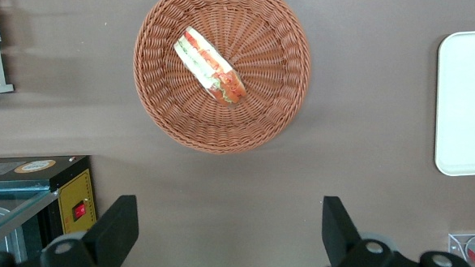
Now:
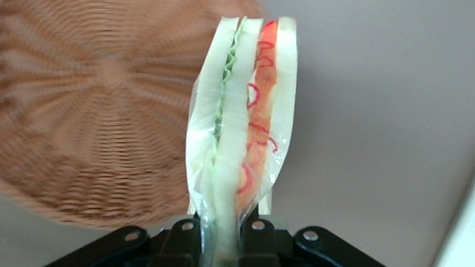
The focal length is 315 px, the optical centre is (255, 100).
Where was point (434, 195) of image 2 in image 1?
[419, 84]
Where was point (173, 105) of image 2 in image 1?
[259, 76]
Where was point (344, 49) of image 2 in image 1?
[339, 18]
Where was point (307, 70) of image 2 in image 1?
[323, 36]
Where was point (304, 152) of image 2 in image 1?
[336, 82]
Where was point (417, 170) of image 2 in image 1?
[404, 72]
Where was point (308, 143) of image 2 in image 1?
[337, 76]
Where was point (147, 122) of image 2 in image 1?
[248, 90]
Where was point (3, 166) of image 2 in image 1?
[186, 130]
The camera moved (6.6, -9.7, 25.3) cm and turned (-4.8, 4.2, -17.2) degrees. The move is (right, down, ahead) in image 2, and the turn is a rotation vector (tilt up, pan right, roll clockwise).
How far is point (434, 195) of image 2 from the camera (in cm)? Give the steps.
Same point in image 1: (419, 84)
Lens distortion: small
With the camera's turn undone = (419, 84) rotated by (4.8, -4.2, 17.2) degrees = (393, 103)
Shift in y = 103 - 195 = -92 px
Pixels from centre = 103 - 100 = 3 px
Depth = (focal length · move down - pixels from centre · move ahead) / shift = (315 · (-9.7) - 3 · 25.3) / (-92) = (-3055.5 - 75.9) / (-92) = -3131.4 / (-92) = 34.0 cm
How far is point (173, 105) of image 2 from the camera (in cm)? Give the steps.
Same point in image 1: (259, 76)
Lens distortion: small
With the camera's turn undone = (259, 76) rotated by (4.8, -4.2, 17.2) degrees = (247, 48)
Shift in x = 247 - 173 = 74 px
Pixels from centre = 247 - 255 = -8 px
Depth = (focal length · move right - pixels from centre · move ahead) / shift = (315 · 6.6 - (-8) · 25.3) / 74 = (2079 - (-202.4)) / 74 = 2281.4 / 74 = 30.8 cm
